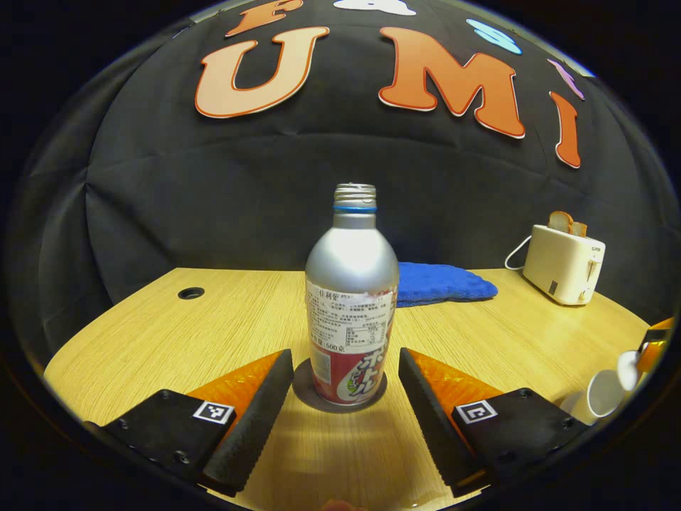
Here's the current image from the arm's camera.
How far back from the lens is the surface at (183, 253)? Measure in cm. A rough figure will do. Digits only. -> 41
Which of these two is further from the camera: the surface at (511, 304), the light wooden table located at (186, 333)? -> surface at (511, 304)
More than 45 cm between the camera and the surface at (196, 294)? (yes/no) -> no
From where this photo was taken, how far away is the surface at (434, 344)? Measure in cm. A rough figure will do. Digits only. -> 23
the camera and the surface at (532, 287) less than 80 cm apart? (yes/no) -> yes
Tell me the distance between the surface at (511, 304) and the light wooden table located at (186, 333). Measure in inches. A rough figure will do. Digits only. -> 19
